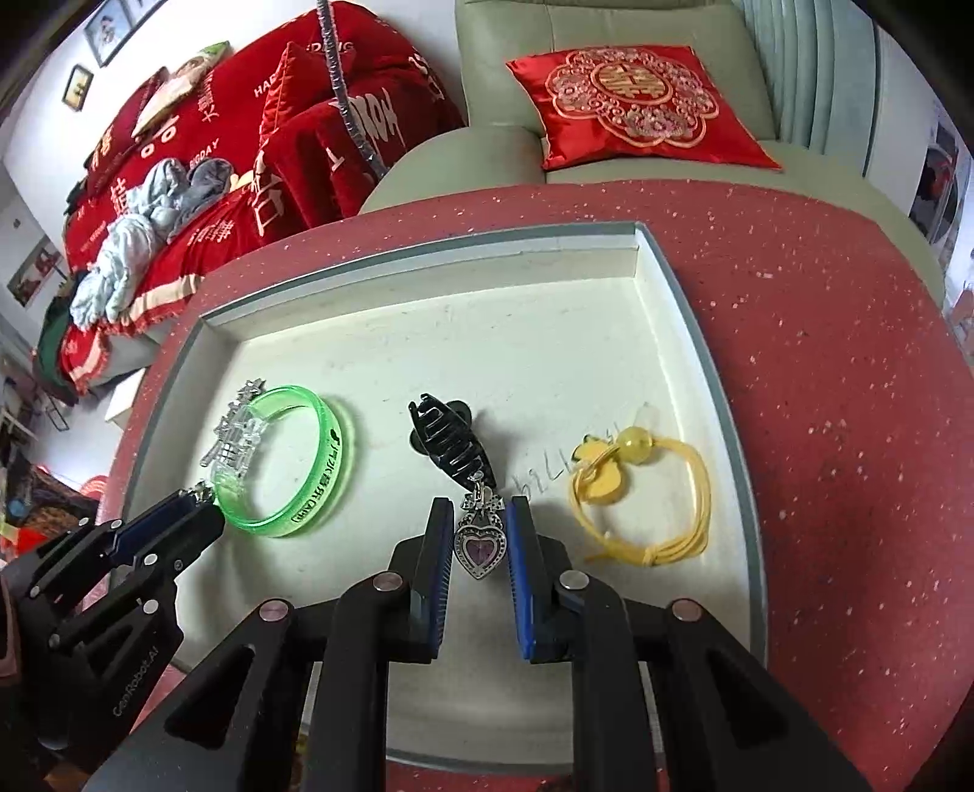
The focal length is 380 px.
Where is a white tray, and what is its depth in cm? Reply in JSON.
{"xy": [563, 331], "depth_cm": 17.0}
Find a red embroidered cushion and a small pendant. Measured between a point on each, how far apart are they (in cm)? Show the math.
Red embroidered cushion: pixel (644, 116), depth ≈ 39.6 cm
Small pendant: pixel (478, 540), depth ≈ 12.3 cm
Offset across the image ≈ 56.6 cm
Depth offset = 39.6 - 12.3 = 27.3 cm
Distance = sqrt(offset across the image^2 + depth offset^2) = sqrt(56.6^2 + 27.3^2) = 62.8 cm
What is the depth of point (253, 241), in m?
0.629
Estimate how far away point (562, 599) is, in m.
0.071
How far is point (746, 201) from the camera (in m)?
0.205
